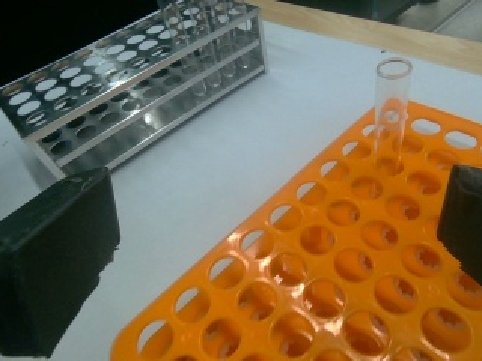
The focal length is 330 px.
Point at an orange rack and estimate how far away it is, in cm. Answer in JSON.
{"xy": [333, 282], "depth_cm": 15.5}
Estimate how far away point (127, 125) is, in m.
0.296
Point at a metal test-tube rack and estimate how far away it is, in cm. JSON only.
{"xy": [127, 71], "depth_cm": 27.8}
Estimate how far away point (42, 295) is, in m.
0.060
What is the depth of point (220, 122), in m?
0.331
